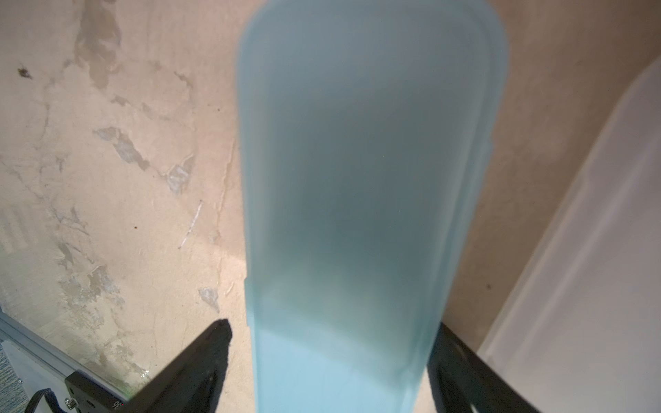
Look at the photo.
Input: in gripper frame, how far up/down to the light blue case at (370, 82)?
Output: up 8.7cm
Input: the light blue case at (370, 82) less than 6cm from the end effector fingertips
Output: nope
